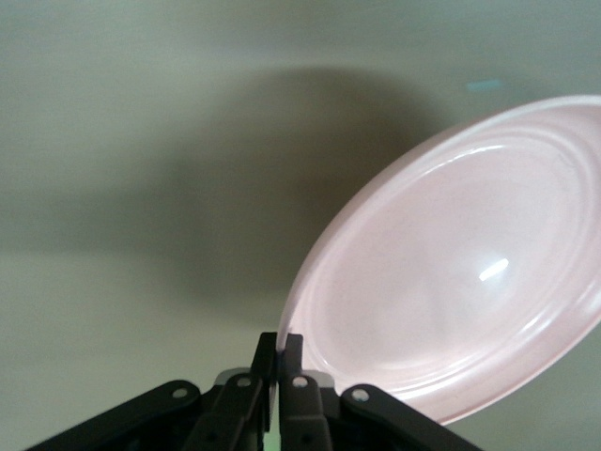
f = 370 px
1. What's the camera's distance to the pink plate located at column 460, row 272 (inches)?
Around 7.2 inches.
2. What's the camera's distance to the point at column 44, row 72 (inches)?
Around 6.8 inches.
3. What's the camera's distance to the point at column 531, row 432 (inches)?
Around 19.1 inches.
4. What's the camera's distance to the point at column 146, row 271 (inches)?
Around 9.7 inches.
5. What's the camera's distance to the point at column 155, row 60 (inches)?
Around 7.0 inches.
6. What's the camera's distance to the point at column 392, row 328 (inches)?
Around 7.5 inches.
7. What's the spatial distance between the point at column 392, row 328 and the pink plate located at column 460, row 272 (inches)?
roughly 1.8 inches
